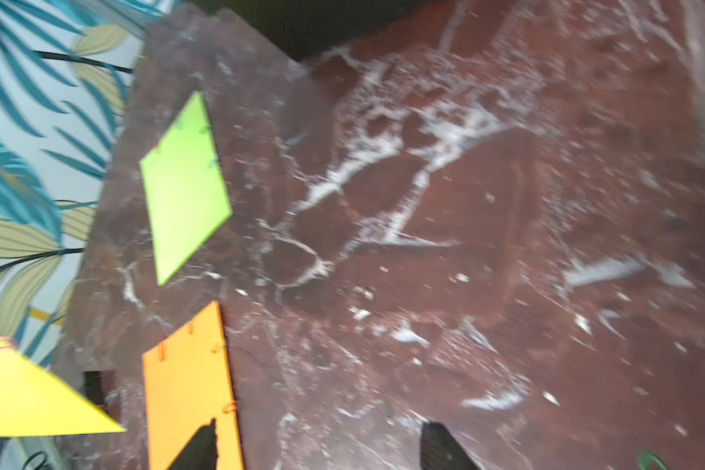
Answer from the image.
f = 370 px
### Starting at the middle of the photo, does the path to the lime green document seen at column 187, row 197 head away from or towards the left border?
Towards.

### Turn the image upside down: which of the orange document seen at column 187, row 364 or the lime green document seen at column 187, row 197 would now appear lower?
The lime green document.

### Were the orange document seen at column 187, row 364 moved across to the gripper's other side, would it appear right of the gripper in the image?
Yes.

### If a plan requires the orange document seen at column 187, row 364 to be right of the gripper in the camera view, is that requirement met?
No.

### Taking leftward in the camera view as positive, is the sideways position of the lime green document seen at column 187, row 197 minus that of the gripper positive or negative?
Positive.

